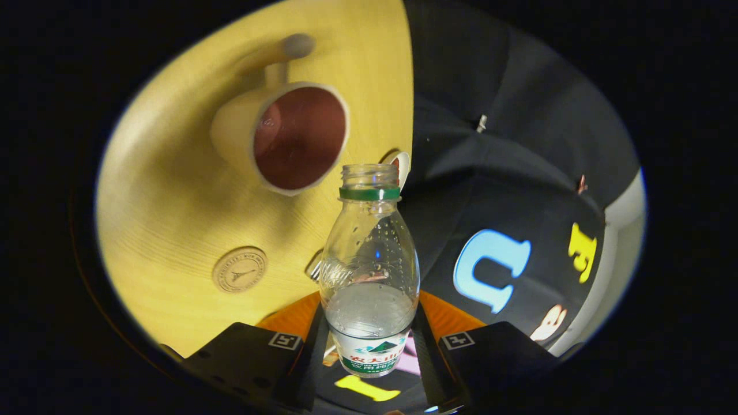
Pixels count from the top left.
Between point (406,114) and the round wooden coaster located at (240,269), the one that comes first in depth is the round wooden coaster located at (240,269).
